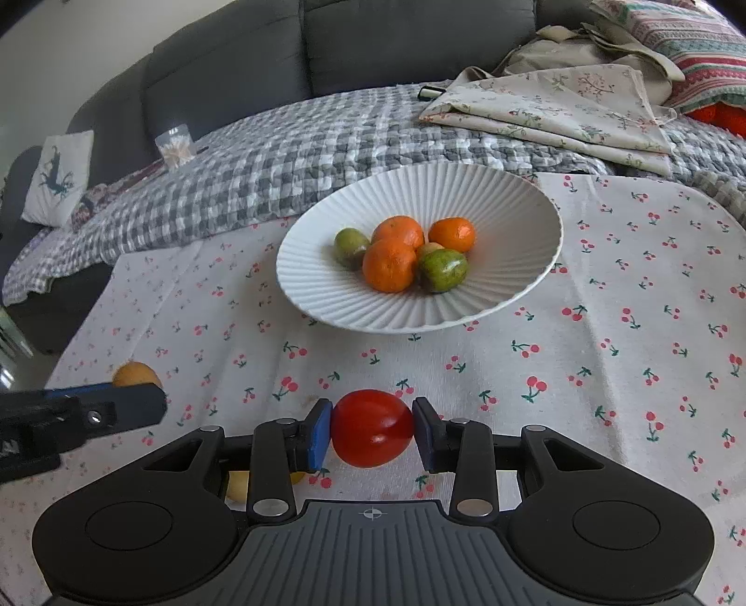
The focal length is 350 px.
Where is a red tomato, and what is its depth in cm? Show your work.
Pixel: (371, 423)
Opposite edges: (372, 389), (372, 466)
Size in the image = 466 - 389 = 77 px
Actual size ~ 3.0 cm
Distance = focal length * actual size / size in the image = 350 * 3.0 / 77 = 13.6 cm
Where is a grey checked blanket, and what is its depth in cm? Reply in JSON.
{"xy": [270, 165], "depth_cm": 38.4}
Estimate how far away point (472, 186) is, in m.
0.29
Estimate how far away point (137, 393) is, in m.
0.11
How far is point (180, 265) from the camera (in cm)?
39.0
